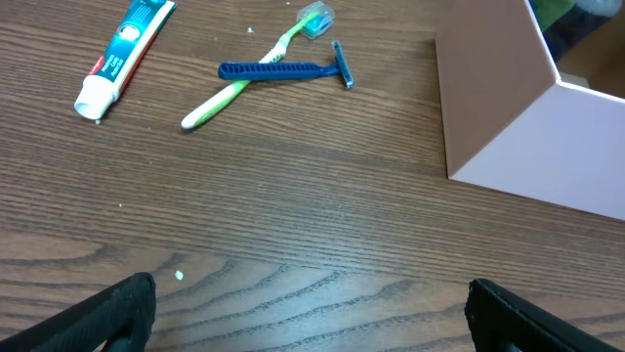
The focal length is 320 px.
> Straight-line distance, the point at (450, 16) to the point at (316, 63)?
1: 23.6 cm
2: 14.6 cm
3: 9.0 cm
2
> Can you tell how far the point at (521, 17) is from the camera?
1: 19.7 cm
2: 34.2 cm
3: 59.4 cm
1
> How far from the camera would you say the point at (316, 271) is?
1: 19.1 cm
2: 64.7 cm
3: 35.2 cm
1
> Could you check if the point at (474, 67) is closer to the camera than 57 cm?
1: No
2: Yes
2
> Depth estimate for the point at (316, 63), please.
1: 60.3 cm
2: 13.6 cm
3: 28.6 cm
4: 126.8 cm
3
> What's the range from the camera to the point at (20, 226)?
1: 5.1 cm
2: 31.6 cm
3: 17.2 cm
4: 9.4 cm
3
> How far away from the viewer does the point at (520, 216) sit?
1: 24.2 cm
2: 121.1 cm
3: 41.4 cm
4: 70.9 cm
1
> Could you tell me how far apart the point at (316, 271) and the point at (474, 67) really are?
1: 12.9 cm
2: 29.4 cm
3: 19.4 cm
3
